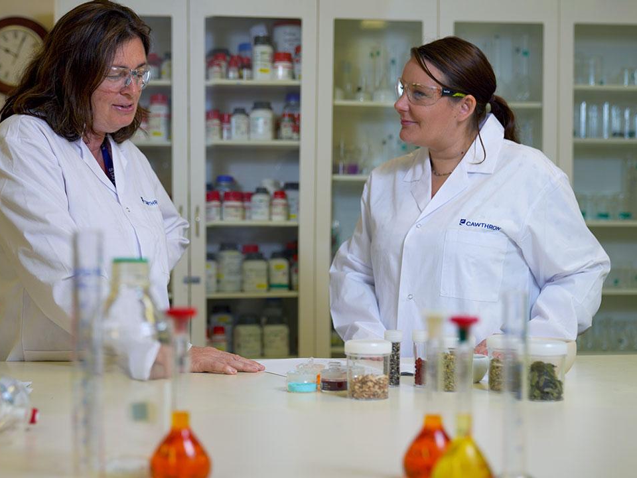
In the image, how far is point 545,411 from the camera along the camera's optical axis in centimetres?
132

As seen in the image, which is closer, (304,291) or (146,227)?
(146,227)

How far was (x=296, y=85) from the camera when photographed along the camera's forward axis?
3.40 meters

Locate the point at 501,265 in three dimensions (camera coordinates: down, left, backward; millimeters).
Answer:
(69, -480, -2055)

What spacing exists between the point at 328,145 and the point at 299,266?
537 mm

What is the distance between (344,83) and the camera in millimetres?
3457

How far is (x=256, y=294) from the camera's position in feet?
11.3

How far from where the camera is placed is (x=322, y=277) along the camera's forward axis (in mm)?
3399

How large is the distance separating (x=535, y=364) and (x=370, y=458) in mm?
451

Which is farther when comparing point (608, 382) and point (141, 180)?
point (141, 180)

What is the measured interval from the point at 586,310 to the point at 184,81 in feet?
6.63

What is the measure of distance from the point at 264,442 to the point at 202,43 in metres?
2.49

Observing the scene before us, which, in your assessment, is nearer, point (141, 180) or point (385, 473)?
point (385, 473)

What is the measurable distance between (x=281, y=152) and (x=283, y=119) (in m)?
0.15

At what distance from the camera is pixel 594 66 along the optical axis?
3.56m

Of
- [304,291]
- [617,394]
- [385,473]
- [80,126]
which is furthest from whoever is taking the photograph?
[304,291]

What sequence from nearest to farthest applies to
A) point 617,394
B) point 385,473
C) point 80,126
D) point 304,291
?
point 385,473 → point 617,394 → point 80,126 → point 304,291

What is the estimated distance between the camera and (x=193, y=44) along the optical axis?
329 cm

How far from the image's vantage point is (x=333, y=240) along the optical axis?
11.4 ft

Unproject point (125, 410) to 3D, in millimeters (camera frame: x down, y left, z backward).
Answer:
(199, 225, -904)

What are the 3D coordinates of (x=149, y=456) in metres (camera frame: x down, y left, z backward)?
(0.26, 0.20, -0.92)

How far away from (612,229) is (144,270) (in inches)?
124

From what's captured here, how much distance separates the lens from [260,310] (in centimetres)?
349
